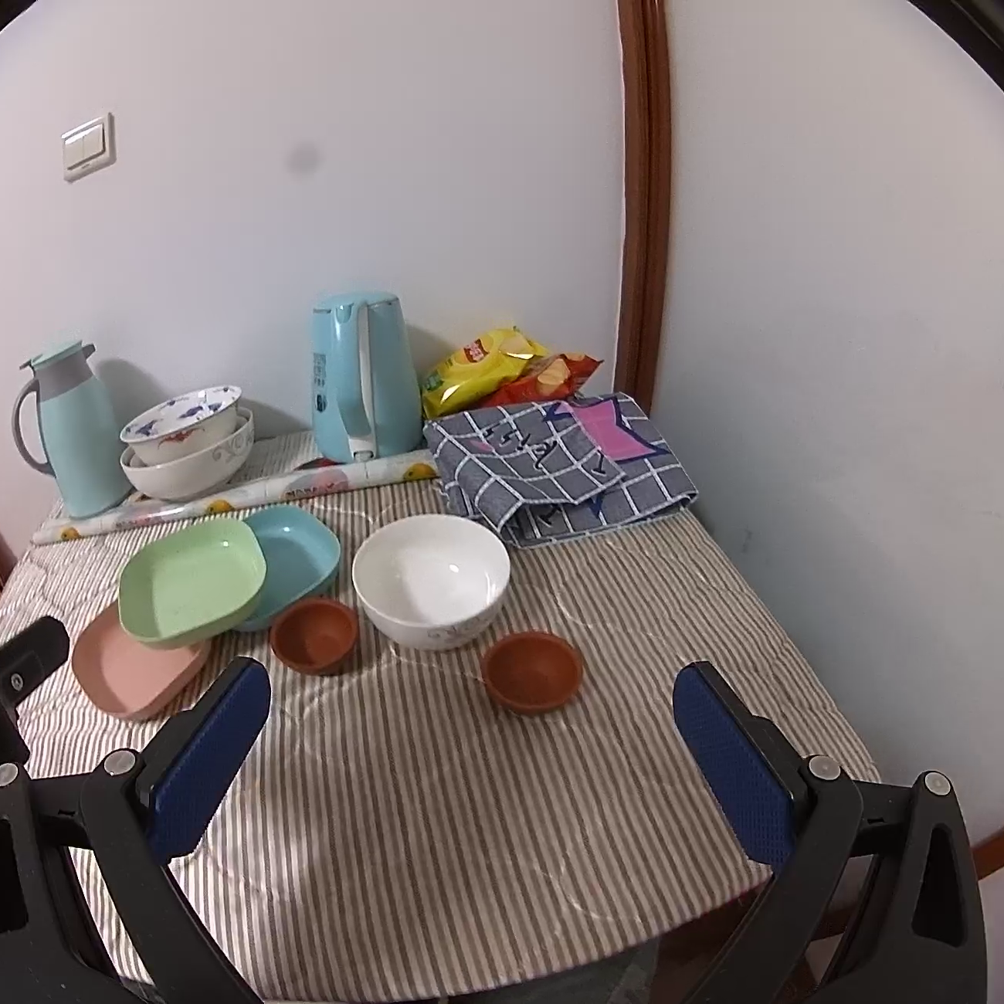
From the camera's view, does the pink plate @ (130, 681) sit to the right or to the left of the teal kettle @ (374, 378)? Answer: left
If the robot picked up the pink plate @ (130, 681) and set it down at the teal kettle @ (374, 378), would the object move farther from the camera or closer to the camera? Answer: farther
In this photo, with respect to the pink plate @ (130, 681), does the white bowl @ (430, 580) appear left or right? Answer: right
